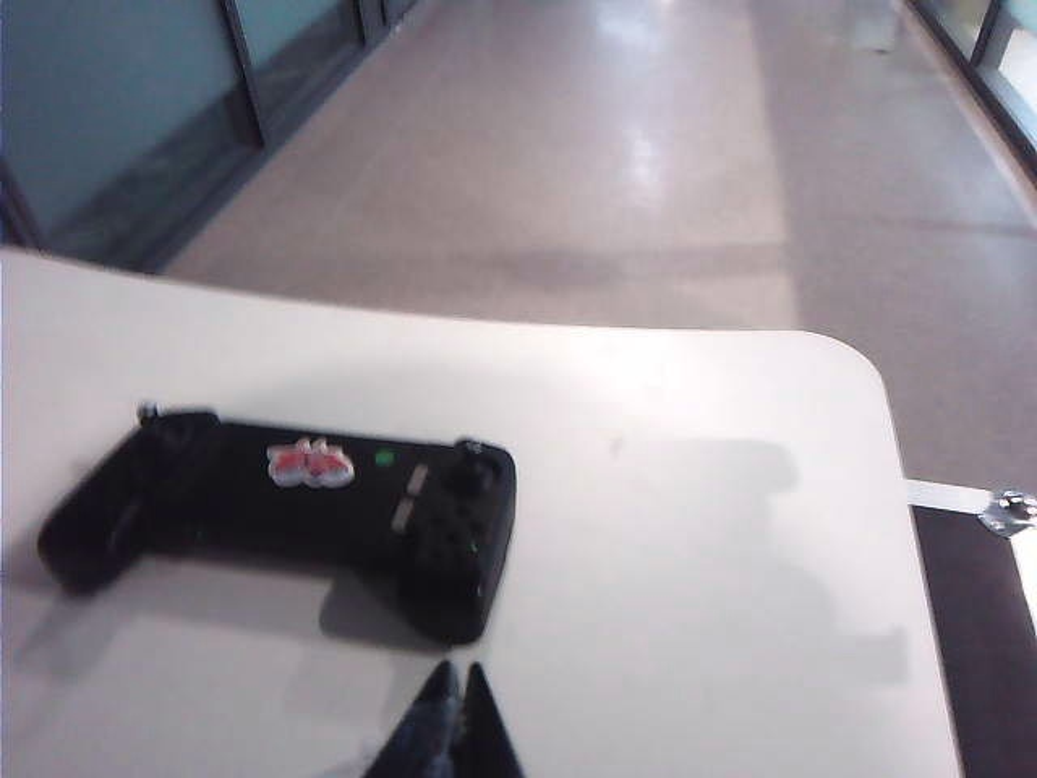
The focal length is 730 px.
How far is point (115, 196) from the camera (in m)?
1.717
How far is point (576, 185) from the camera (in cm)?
214.9
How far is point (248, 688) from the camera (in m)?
0.332
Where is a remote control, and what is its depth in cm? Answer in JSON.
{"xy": [423, 511], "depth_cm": 35.0}
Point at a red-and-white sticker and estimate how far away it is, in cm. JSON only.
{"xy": [308, 462], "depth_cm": 39.3}
